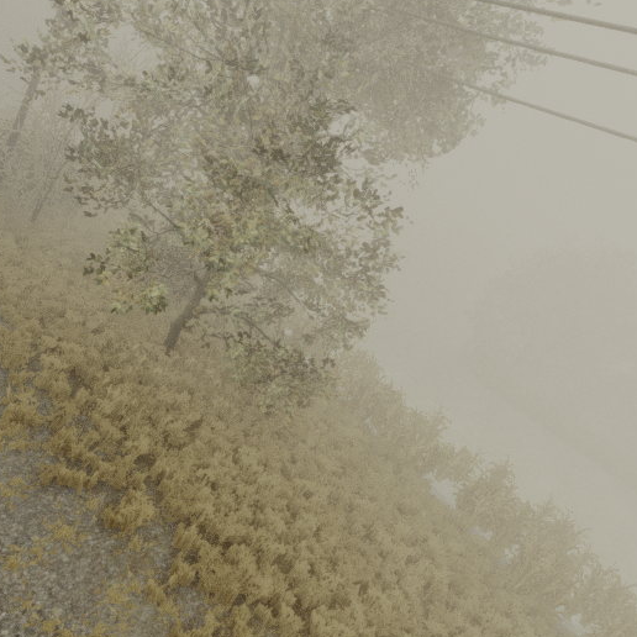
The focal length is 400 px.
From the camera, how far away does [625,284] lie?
34.4m

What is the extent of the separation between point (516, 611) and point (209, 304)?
610 inches

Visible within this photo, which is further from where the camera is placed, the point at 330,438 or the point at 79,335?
the point at 330,438

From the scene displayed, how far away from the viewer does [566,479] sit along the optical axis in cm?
2450

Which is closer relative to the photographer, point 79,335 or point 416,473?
point 79,335

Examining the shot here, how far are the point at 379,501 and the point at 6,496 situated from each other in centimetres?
887

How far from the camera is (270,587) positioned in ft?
24.0

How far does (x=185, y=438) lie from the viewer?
32.5 ft

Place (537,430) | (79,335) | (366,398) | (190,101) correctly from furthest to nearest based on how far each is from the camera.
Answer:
1. (537,430)
2. (366,398)
3. (79,335)
4. (190,101)

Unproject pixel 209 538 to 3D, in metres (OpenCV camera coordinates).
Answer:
(-2.22, 4.49, 8.04)

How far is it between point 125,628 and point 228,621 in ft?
5.39

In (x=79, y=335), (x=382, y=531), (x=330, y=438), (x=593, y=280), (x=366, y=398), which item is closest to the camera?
(x=382, y=531)

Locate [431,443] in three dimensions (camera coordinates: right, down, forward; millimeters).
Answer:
(4387, 4872, 15320)

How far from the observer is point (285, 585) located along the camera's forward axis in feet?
24.9

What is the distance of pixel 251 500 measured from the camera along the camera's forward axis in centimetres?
915

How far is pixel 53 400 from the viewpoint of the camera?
27.0 ft

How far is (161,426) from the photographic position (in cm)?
1000

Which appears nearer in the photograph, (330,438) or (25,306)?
(25,306)

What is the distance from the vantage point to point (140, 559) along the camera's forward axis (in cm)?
684

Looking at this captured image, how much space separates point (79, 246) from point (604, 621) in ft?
76.1

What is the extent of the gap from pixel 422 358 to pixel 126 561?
2980 centimetres

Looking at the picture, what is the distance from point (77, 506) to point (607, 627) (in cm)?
1322
